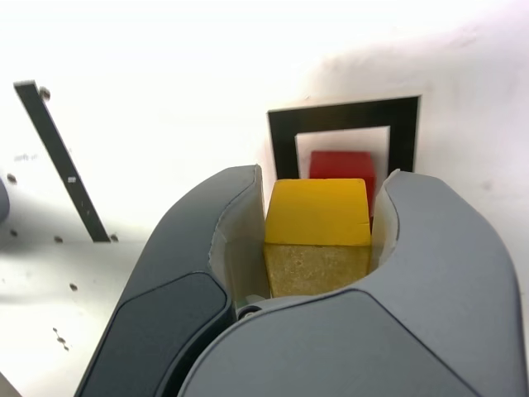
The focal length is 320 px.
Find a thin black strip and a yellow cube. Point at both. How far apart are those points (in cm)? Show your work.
Thin black strip: at (26, 90), depth ≈ 24.3 cm
Yellow cube: at (316, 236), depth ≈ 11.8 cm
Gap across the image ≈ 22.1 cm
Depth gap = 24.3 - 11.8 = 12.5 cm
Total distance = √(gap across the image² + depth gap²) = √(22.1² + 12.5²) = 25.4 cm
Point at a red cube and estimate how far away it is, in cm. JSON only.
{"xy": [327, 165], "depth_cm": 21.4}
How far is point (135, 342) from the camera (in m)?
0.06
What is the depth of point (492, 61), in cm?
18.4
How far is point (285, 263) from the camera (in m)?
0.12
